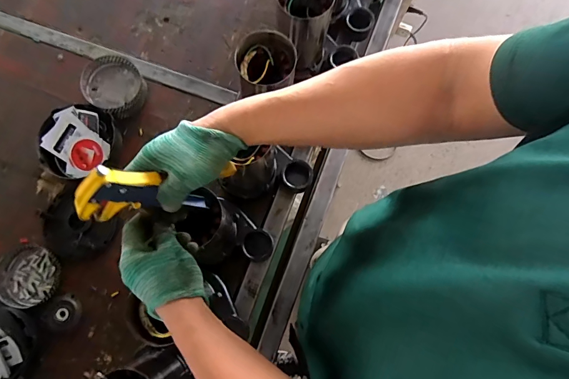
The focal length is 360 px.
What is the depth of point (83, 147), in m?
0.637
